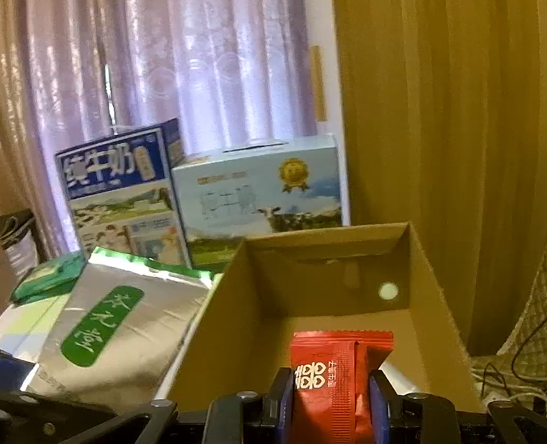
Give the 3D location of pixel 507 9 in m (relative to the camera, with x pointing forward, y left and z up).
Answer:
(0.624, -0.455, 0.470)

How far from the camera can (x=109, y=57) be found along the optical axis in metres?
1.451

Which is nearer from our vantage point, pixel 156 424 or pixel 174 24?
pixel 156 424

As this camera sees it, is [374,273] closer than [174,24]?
Yes

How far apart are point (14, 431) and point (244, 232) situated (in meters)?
0.576

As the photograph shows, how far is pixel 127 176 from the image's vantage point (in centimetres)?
65.0

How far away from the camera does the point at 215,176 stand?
64.1 cm

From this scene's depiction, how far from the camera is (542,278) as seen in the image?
70.0 cm

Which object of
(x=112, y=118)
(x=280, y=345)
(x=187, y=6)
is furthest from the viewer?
(x=112, y=118)

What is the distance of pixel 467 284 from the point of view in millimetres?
852

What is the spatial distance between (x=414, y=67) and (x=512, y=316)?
0.694 metres

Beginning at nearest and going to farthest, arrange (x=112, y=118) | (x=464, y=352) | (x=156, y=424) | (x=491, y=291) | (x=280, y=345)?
(x=156, y=424) < (x=464, y=352) < (x=280, y=345) < (x=491, y=291) < (x=112, y=118)

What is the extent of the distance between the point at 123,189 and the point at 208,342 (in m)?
0.412

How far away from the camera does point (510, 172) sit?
750 millimetres

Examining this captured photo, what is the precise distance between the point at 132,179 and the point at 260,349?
371 mm

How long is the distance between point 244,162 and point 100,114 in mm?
1192

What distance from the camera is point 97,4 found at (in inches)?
53.21

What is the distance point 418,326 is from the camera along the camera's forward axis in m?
0.447

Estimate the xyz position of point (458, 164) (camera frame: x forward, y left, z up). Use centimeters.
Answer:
(75.0, -37.8, 13.1)

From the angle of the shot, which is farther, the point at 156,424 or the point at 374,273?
the point at 374,273

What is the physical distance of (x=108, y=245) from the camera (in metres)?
0.699

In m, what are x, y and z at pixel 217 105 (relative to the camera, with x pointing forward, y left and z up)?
(1.530, 0.234, 0.471)

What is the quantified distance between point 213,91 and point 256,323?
122.4 centimetres
